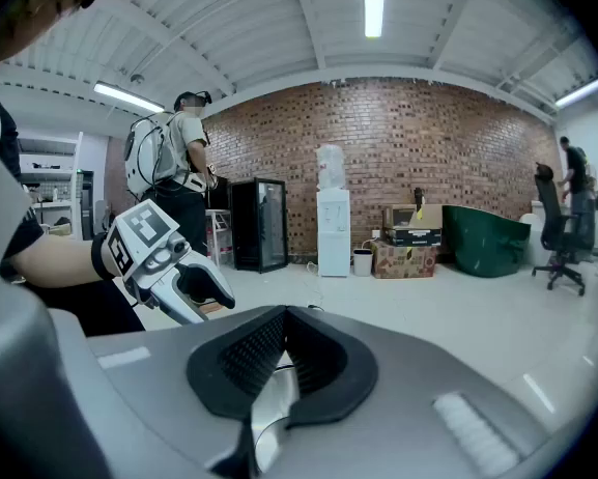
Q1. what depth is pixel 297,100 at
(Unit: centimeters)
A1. roughly 167.6 centimeters

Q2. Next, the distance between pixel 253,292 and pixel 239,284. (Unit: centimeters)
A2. roughly 23.6 centimeters

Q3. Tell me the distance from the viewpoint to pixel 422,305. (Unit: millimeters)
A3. roughly 921 millimeters

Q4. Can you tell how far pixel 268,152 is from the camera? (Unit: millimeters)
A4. roughly 1908 millimeters

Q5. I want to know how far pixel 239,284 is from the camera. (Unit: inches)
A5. roughly 56.0 inches

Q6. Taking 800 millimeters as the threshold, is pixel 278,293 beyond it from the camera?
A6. yep

